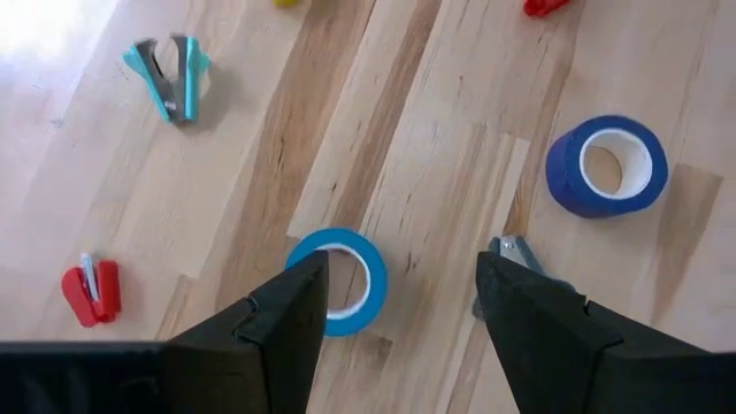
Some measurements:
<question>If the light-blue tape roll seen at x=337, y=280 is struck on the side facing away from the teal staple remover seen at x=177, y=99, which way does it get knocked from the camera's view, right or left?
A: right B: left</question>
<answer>B: left</answer>
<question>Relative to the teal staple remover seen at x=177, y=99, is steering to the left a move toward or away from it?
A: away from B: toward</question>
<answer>B: toward</answer>
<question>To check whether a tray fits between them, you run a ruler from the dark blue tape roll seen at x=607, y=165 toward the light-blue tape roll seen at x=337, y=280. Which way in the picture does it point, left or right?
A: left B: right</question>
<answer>A: left</answer>
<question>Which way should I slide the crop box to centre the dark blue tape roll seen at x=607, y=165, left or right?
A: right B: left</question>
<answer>A: right</answer>
